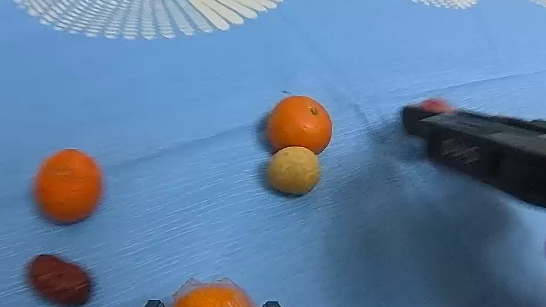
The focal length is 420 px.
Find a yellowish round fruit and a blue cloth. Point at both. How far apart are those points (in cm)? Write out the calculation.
Yellowish round fruit: pixel (293, 169), depth: about 21.5 cm
Blue cloth: pixel (425, 283), depth: about 19.6 cm
Difference in the image plane: about 9.0 cm
Depth difference = 21.5 - 19.6 = 1.9 cm
Straight-line distance = sqrt(difference in the image plane^2 + depth difference^2) = sqrt(9.0^2 + 1.9^2) = 9.2 cm
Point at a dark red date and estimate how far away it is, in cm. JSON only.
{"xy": [58, 279], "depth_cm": 17.9}
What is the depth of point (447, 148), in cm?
15.1
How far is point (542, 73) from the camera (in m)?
0.323
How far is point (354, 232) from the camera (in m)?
0.212
